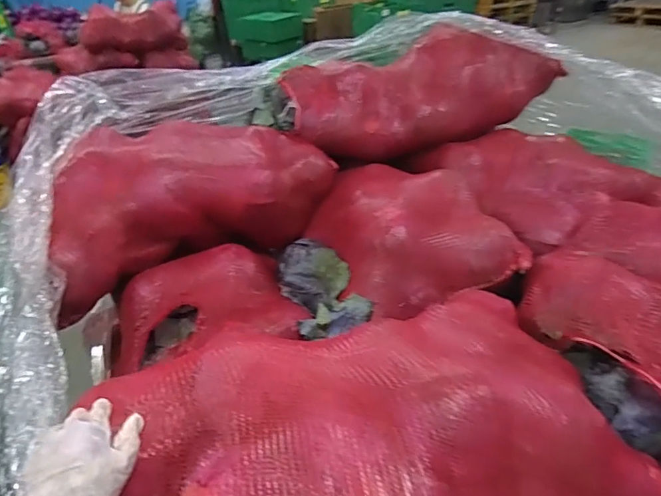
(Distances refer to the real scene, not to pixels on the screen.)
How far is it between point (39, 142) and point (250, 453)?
2.224 feet

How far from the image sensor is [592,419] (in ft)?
1.79

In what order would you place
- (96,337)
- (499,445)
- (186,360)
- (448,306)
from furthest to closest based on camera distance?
(96,337), (448,306), (186,360), (499,445)

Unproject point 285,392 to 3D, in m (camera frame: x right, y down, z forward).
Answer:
(-0.059, 0.191, 0.583)

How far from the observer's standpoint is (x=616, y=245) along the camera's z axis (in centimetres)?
80.9

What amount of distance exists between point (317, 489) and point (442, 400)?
17.5 cm

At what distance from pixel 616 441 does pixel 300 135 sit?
0.87 m

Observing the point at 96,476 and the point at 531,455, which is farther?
the point at 531,455

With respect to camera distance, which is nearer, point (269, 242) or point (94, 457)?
point (94, 457)

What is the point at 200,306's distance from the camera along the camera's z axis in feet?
2.75

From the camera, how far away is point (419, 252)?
0.85m

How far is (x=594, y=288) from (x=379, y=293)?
365 mm

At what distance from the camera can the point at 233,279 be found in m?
0.91

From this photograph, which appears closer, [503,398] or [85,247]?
[503,398]

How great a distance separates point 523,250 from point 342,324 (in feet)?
1.25

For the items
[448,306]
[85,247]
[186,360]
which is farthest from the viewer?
[85,247]

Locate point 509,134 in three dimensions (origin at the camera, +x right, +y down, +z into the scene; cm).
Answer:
(44.3, -28.1, 109.3)

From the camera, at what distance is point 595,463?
20.65 inches

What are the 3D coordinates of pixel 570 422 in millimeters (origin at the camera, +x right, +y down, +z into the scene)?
(289, 210, 531)

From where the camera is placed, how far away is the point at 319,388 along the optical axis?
58.2cm

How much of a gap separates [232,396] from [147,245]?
44.8cm

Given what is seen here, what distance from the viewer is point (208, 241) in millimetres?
992

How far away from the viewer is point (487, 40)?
1.16 meters
